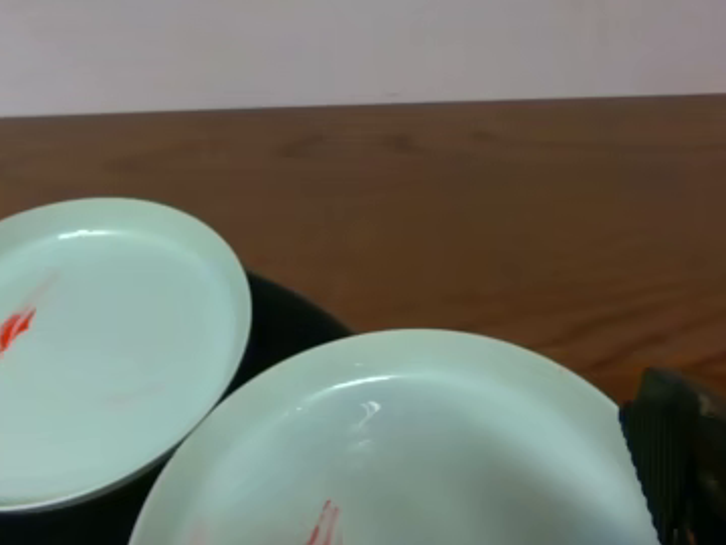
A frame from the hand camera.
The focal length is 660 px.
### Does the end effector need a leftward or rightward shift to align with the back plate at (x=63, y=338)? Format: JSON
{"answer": "left"}

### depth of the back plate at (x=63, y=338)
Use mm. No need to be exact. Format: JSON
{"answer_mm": 327}

